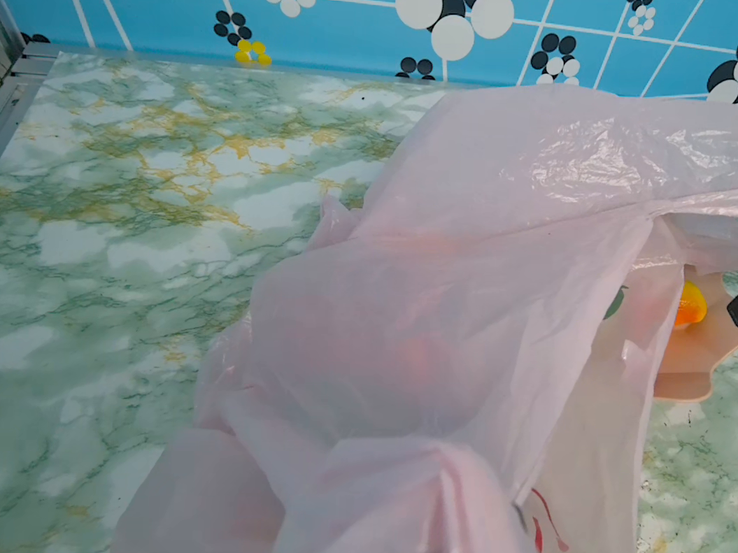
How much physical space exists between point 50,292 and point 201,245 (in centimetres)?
9.8

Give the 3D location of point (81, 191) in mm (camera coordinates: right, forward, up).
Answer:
(-228, 464, 67)

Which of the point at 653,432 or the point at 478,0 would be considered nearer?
the point at 653,432

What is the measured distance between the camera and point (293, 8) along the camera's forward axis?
0.565m

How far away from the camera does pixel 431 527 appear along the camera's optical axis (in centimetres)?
8.1

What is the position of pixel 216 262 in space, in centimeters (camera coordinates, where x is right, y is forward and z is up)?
(-11.6, 42.6, 1.2)

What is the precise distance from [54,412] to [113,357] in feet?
0.135

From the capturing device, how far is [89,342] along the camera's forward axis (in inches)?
15.22

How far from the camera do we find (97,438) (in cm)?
35.0

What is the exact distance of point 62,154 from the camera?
0.486 m

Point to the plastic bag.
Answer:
[482,275]

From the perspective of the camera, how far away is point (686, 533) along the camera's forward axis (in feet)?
0.985

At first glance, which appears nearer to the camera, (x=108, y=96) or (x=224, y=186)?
(x=224, y=186)

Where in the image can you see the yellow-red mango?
(690, 305)

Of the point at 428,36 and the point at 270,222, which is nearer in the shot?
the point at 270,222

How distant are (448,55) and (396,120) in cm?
13.8

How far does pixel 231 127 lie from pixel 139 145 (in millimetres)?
79

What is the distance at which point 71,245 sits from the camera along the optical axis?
43.2 cm

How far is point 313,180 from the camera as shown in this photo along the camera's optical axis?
48.1cm
